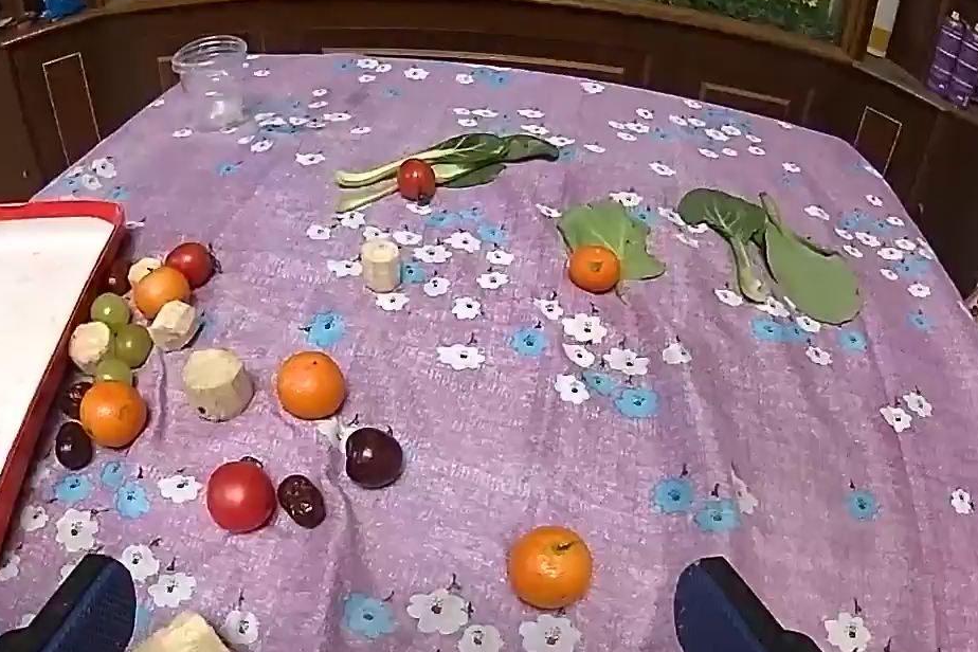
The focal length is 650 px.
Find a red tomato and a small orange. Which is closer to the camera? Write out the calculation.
Red tomato: at (239, 492), depth ≈ 28.4 cm
Small orange: at (551, 559), depth ≈ 25.6 cm
Depths: 25.6 < 28.4
Closer: small orange
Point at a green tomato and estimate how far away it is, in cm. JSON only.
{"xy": [133, 344], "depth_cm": 36.7}
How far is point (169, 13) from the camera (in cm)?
127.4
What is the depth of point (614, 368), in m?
0.373
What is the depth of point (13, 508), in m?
0.290
